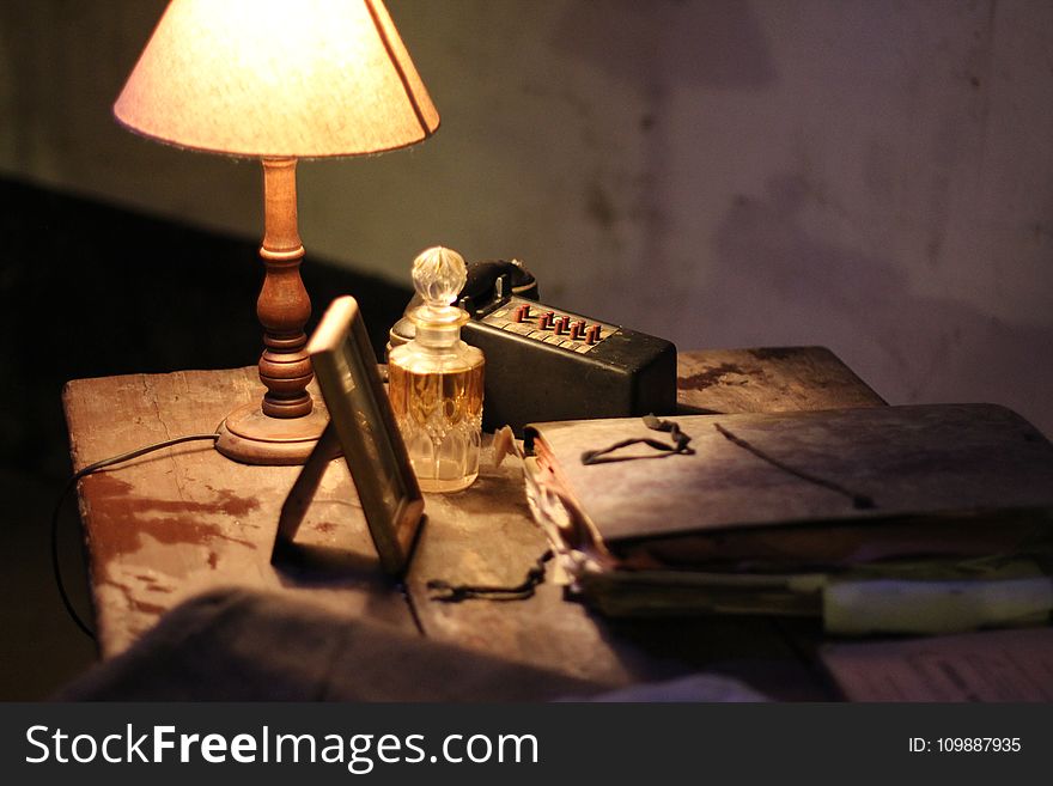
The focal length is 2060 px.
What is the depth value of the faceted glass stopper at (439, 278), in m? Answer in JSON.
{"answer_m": 1.49}
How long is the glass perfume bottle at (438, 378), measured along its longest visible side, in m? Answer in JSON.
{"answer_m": 0.18}
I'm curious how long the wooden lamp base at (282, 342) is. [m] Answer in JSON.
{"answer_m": 0.23}
